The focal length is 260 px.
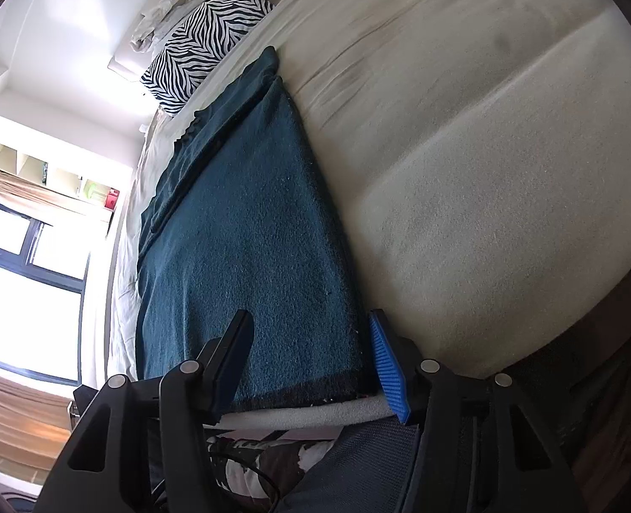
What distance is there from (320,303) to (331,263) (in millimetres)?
26

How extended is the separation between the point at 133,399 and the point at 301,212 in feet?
0.557

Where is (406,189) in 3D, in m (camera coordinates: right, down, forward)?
(0.055, -0.040, 0.145)

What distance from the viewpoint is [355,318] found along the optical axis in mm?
139

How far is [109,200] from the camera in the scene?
206.8cm

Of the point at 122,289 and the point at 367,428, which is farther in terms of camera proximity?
the point at 122,289

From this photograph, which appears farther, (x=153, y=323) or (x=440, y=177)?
(x=153, y=323)

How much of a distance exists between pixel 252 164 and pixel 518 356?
29.3 centimetres

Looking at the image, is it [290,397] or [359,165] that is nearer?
[290,397]

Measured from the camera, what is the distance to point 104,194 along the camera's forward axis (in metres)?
2.031

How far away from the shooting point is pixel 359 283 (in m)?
0.150

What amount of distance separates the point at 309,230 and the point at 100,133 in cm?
271.3

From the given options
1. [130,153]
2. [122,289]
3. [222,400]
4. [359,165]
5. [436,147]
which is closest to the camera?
[222,400]

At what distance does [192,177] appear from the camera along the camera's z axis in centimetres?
39.0

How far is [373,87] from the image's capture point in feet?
0.624

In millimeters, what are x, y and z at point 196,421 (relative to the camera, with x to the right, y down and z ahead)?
(-33, 47, 57)

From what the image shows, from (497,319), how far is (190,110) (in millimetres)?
846

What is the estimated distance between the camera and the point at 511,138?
97 mm

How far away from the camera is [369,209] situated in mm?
164

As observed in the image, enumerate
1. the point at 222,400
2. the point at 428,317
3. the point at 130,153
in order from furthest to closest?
the point at 130,153, the point at 428,317, the point at 222,400

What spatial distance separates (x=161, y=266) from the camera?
404 mm

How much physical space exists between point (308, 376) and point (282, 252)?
3.93 inches

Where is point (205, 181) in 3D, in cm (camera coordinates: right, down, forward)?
(-16.5, -11.3, 35.5)
